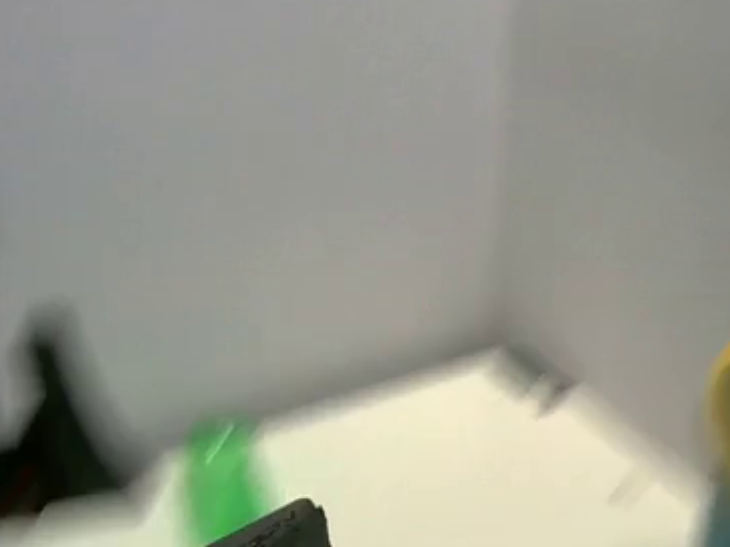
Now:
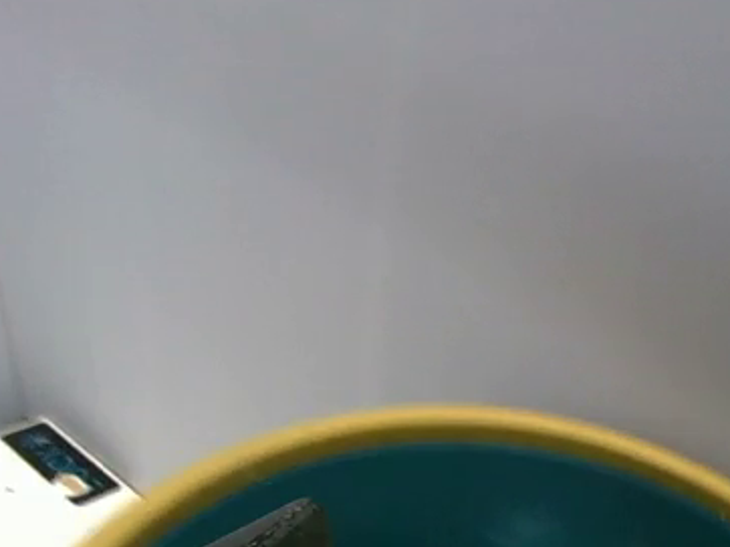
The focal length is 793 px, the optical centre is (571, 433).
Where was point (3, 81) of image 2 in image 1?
[522, 132]
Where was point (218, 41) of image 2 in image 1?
[692, 101]
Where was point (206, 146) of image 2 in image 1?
[671, 166]
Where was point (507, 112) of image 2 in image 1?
out of view
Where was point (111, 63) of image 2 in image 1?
[609, 117]
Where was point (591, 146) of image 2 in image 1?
out of view
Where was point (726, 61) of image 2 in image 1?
out of view
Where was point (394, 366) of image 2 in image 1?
out of view
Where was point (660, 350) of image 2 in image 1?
out of view
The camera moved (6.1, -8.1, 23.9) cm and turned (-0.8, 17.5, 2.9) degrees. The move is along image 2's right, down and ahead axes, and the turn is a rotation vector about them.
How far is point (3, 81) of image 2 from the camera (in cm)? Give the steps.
Match in image 1: (522, 132)
Lens distortion: too large to triangulate
Estimated depth ≈ 49.6 cm
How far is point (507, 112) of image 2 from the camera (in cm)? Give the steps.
Match in image 1: out of view, so can't triangulate
Estimated depth ≈ 30.3 cm
